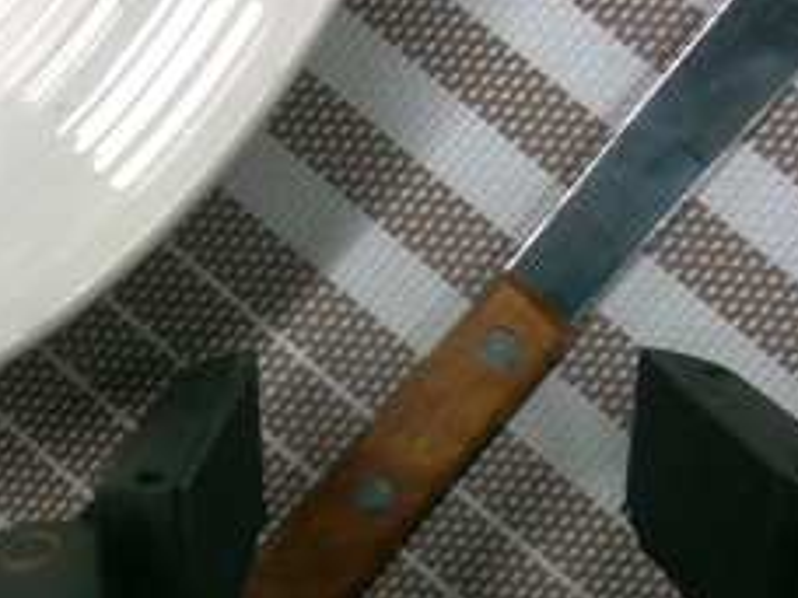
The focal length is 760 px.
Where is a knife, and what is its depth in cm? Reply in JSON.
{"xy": [341, 536], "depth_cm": 11.2}
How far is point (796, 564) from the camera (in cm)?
6.8
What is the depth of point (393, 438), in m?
0.112
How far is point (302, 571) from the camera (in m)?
0.105
